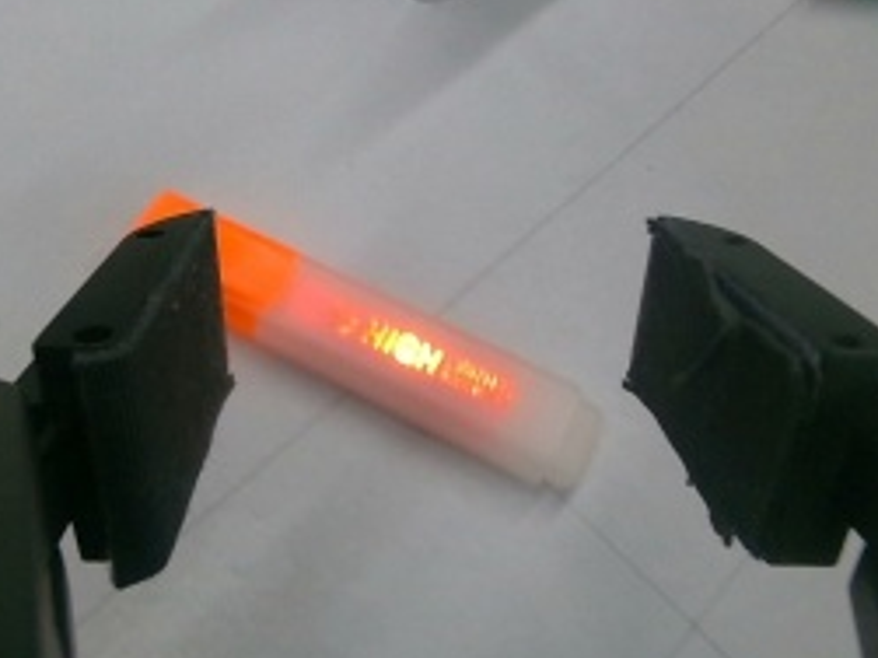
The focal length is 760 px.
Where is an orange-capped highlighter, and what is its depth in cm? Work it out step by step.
Pixel: (428, 372)
Edges: (373, 400), (417, 313)
Size in the image = √((417 - 373)² + (400 - 313)²) = 97 px
True size ≈ 2.3 cm
Distance from the camera = focal length · true size / size in the image = 760 · 2.3 / 97 = 18.0 cm
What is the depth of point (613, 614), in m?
0.169
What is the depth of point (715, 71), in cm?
24.0
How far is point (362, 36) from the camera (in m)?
0.233
